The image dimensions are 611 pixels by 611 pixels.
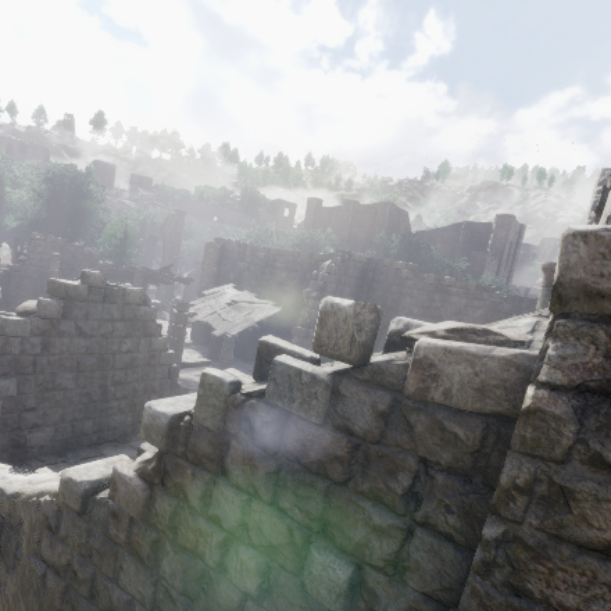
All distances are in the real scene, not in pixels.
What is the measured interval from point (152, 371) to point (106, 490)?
7.71m

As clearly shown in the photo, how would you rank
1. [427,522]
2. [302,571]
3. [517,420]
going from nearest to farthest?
[517,420], [427,522], [302,571]

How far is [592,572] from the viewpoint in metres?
2.04

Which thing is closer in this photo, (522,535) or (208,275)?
(522,535)

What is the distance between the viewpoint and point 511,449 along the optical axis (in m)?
2.27

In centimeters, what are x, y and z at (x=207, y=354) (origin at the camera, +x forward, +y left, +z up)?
(2474, 560, -290)

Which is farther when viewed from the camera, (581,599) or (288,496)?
(288,496)

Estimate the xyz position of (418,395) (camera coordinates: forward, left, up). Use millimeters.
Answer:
(2699, -681, -558)

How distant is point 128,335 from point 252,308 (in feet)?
38.5

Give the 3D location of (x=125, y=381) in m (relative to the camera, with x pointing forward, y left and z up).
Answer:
(11.12, 4.69, -2.00)

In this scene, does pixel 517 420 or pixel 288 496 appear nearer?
pixel 517 420

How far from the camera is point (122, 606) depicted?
4.06 m

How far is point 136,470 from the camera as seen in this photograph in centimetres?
413

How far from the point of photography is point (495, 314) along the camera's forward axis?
20970mm

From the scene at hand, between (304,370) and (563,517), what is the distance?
1.73m

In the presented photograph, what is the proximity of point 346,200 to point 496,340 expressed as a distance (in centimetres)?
4791

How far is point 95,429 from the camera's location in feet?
34.5

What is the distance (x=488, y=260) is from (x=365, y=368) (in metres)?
41.4

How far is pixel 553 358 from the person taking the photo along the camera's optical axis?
2.19 meters

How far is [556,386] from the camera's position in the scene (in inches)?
85.6

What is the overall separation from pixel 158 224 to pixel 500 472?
64780 millimetres

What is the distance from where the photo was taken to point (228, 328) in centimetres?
2032

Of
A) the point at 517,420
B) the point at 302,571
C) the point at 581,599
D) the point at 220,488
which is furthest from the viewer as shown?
the point at 220,488
